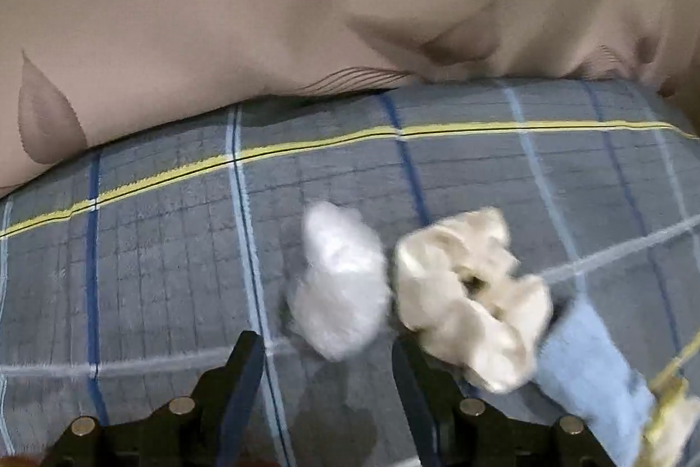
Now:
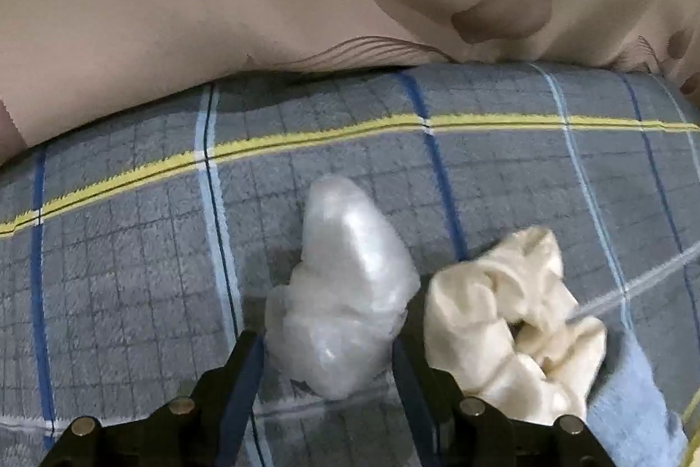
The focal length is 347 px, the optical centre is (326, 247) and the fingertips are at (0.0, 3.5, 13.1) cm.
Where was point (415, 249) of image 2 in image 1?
[390, 225]
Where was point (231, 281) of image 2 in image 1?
[251, 250]
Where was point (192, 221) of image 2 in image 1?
[223, 205]
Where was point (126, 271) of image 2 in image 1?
[170, 243]
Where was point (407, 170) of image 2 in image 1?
[383, 167]
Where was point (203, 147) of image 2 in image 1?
[232, 152]
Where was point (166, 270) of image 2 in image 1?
[202, 241]
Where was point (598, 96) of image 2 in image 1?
[558, 103]
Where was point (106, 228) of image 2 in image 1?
[154, 212]
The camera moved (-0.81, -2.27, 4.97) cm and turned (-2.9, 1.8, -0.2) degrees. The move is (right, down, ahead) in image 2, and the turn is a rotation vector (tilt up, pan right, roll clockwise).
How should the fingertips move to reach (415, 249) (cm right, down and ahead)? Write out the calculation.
Same point in image 1: (390, 225)
Lens distortion: small
Corrected for the turn = (390, 225) rotated by (2.9, -1.8, 0.2) degrees = (379, 208)
Disparity in y = 208 - 249 = -41 px
Pixels from centre = 208 - 247 = -39 px
Depth = (focal length × move down - pixels from centre × move ahead) / disparity = (347 × (-2.27) - (-39) × 4.97) / (-41) = (-787.69 - (-193.83)) / (-41) = -593.86 / (-41) = 14.5 cm
Right of the camera = (x - centre x) × depth / focal length = (415 - 326) × 14.5 / 347 = 3.7 cm
Down from the camera = (y - centre y) × depth / focal length = (249 - 247) × 14.5 / 347 = 0.1 cm
From the fingertips = (right, down, depth) - fingertips = (3.7, 0.1, 14.5) - (0.0, 3.5, 13.1) = (3.7, -3.4, 1.4) cm
Would the fingertips close on that exact spot? no
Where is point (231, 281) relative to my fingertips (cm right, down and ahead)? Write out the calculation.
Same point in image 1: (251, 250)
Lens distortion: small
Corrected for the turn = (251, 250) rotated by (2.9, -1.8, 0.2) degrees = (239, 232)
Disparity in y = 232 - 281 = -49 px
Pixels from centre = 232 - 247 = -15 px
Depth = (focal length × move down - pixels from centre × move ahead) / disparity = (347 × (-2.27) - (-15) × 4.97) / (-49) = (-787.69 - (-74.55)) / (-49) = -713.14 / (-49) = 14.6 cm
Right of the camera = (x - centre x) × depth / focal length = (231 - 326) × 14.6 / 347 = -4.0 cm
Down from the camera = (y - centre y) × depth / focal length = (281 - 247) × 14.6 / 347 = 1.4 cm
From the fingertips = (right, down, depth) - fingertips = (-4.0, 1.4, 14.6) - (0.0, 3.5, 13.1) = (-4.0, -2.1, 1.5) cm
Would the fingertips close on that exact spot? no
